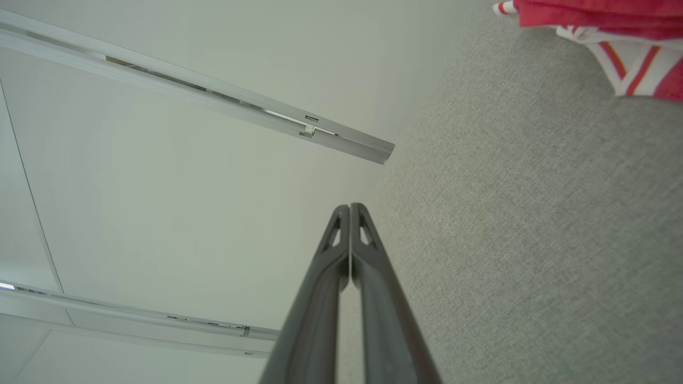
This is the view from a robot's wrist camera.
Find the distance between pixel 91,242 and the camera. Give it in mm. I'd say 888 mm.
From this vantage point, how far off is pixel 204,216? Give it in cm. I'd estimate 88 cm.
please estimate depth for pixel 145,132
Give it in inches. Maybe 28 in.
